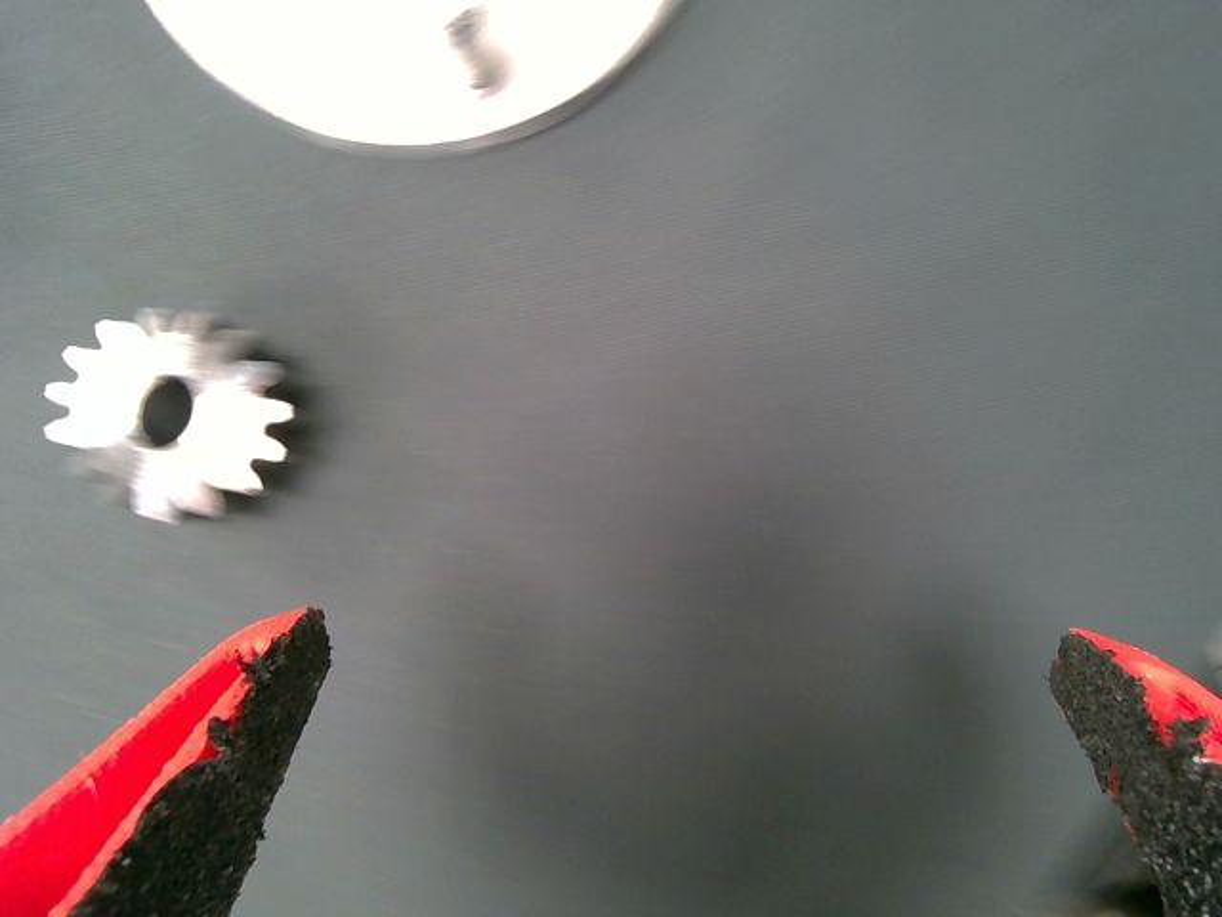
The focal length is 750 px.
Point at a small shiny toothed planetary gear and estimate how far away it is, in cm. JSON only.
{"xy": [172, 415], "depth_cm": 15.6}
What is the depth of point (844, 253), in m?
0.170
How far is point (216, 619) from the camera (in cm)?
16.3
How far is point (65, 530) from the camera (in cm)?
16.4
